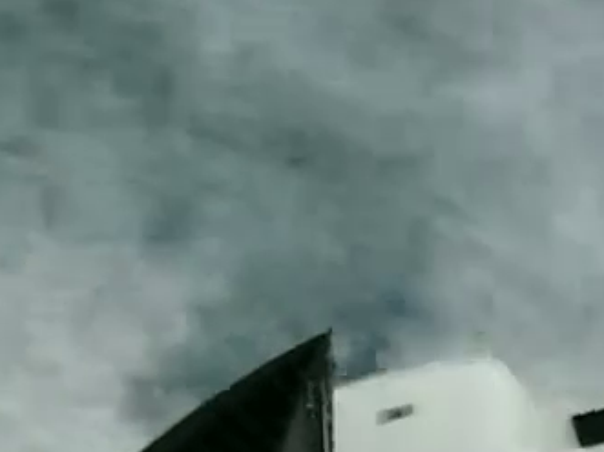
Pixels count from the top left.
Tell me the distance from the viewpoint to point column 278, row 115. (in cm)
12.5 centimetres
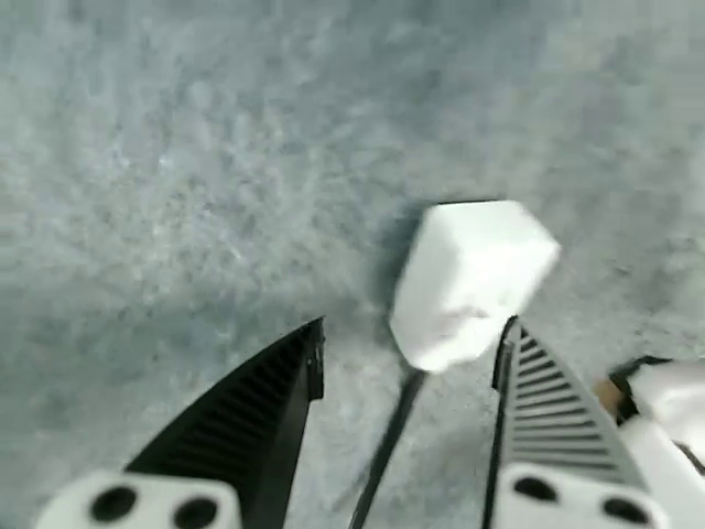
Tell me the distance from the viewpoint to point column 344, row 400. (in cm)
17.7 centimetres
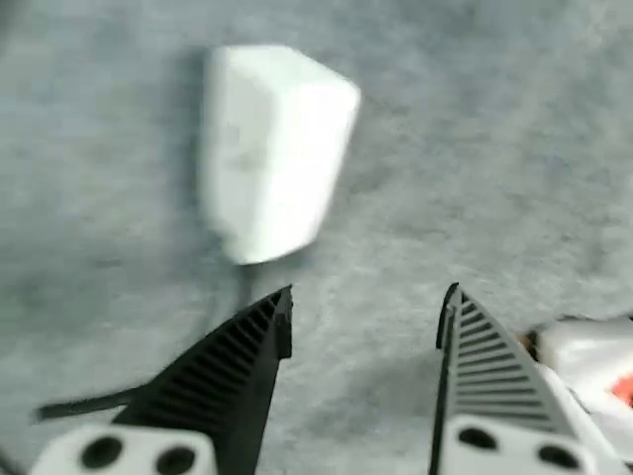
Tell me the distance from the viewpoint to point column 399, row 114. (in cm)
13.2 centimetres
